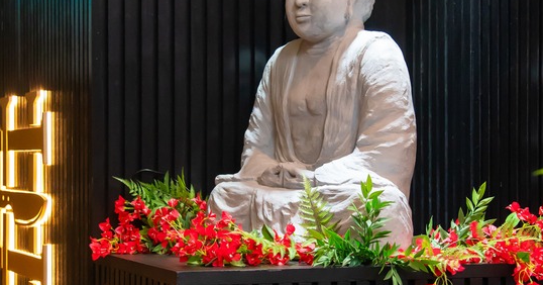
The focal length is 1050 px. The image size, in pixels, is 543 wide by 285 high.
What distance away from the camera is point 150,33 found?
3.88m

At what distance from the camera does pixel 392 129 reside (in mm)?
3455

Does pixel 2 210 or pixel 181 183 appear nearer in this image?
pixel 181 183

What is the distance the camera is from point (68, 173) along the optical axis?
13.4 feet

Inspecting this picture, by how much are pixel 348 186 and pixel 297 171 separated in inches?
11.4

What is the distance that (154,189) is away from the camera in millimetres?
3692

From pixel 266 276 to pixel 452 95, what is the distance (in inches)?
50.2

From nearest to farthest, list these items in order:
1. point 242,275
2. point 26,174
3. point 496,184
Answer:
point 242,275 → point 496,184 → point 26,174

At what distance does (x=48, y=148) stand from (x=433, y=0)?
1626 millimetres

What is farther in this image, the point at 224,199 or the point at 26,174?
the point at 26,174

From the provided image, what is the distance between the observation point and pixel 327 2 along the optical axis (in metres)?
3.61

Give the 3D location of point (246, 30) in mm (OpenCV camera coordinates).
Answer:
(-95, -429, 4052)

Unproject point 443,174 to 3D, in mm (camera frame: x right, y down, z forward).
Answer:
(647, 119, 3930)

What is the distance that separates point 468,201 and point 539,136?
1.00ft

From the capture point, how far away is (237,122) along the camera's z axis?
4033 mm

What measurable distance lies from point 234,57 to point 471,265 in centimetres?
138

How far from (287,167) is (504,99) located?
77 cm

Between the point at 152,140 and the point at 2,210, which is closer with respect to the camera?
the point at 152,140

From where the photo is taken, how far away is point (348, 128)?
3.59m

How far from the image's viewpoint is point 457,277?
10.1ft

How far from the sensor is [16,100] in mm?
4724

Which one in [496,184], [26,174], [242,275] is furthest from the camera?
[26,174]

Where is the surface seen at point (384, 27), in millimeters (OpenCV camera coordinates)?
(452, -460, 4216)
